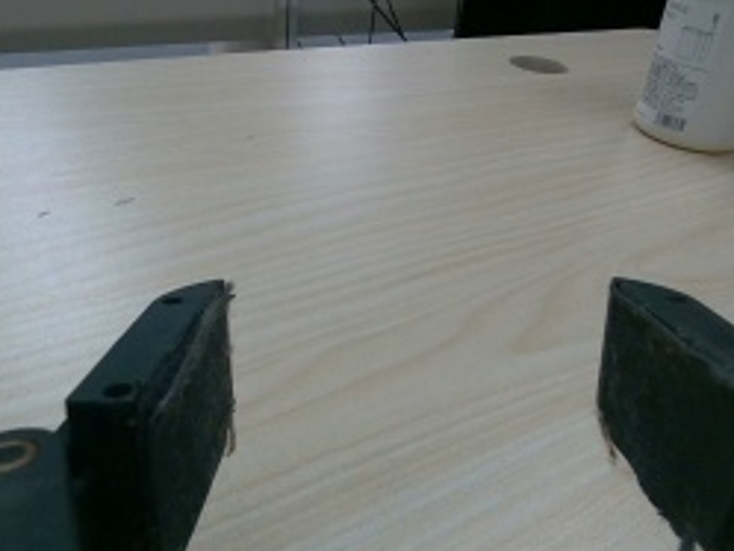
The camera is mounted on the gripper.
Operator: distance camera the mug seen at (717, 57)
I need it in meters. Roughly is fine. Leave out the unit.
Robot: 0.36
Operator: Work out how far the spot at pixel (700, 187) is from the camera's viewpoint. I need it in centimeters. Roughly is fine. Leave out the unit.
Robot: 36
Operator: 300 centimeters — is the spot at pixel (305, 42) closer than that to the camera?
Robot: Yes.
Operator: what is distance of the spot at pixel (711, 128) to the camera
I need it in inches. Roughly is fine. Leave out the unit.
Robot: 15
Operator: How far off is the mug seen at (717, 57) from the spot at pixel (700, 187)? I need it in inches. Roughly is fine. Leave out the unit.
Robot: 3
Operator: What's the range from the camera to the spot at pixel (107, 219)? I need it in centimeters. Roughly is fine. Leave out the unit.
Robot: 27
